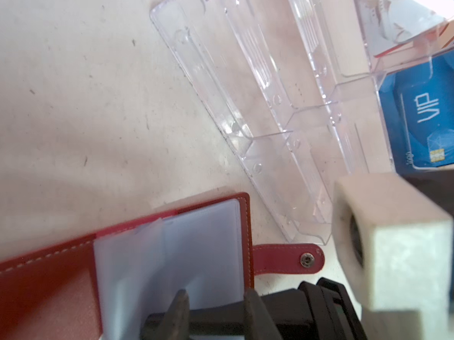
If the arm picks up objects in order from the right of the image to the left, which does it grab first, the blue credit card near 432,96 or the red wallet?

the blue credit card

Would the red wallet get closer to the centre if the camera's view shifted left?

yes

In the OpenGL convention, where the camera looks down the negative z axis, which object has the more negative z value, the blue credit card near 432,96 or the red wallet?

the blue credit card

If the camera pans left, will the blue credit card near 432,96 drift toward the middle of the frame?

no

